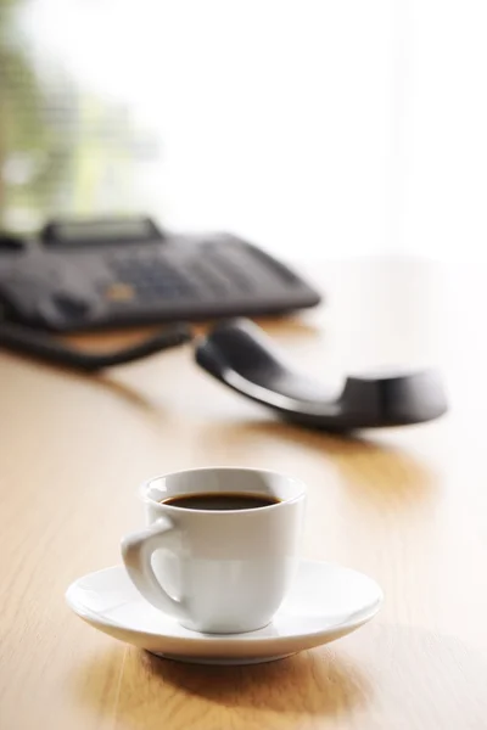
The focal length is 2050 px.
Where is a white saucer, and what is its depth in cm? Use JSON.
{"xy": [287, 634], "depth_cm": 78.2}
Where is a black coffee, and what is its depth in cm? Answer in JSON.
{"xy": [220, 501], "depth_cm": 84.1}
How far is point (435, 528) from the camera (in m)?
0.980
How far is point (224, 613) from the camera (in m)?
0.796
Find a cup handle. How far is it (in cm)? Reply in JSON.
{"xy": [144, 566], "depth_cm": 79.3}
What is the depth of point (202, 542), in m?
0.790
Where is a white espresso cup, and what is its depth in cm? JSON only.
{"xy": [217, 548], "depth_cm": 79.0}
